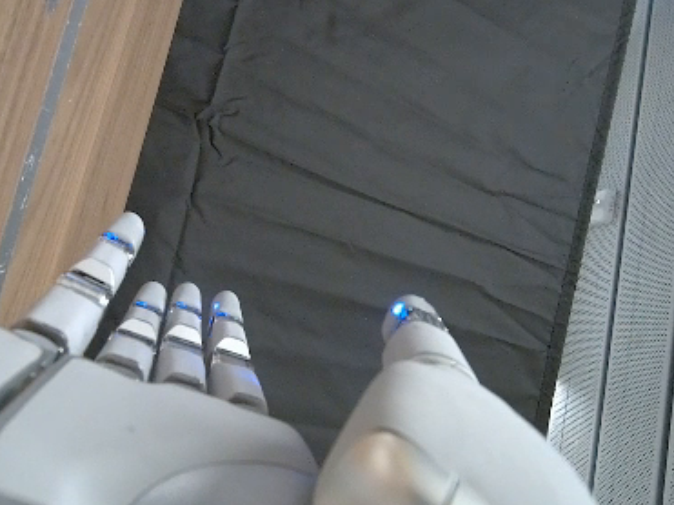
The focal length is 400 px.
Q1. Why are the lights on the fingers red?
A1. The lights on the fingers are blue, not red.

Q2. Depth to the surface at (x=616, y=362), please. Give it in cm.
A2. roughly 154 cm

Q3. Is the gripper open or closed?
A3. Open

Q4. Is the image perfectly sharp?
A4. No, the image looks somewhat soft and grainy.

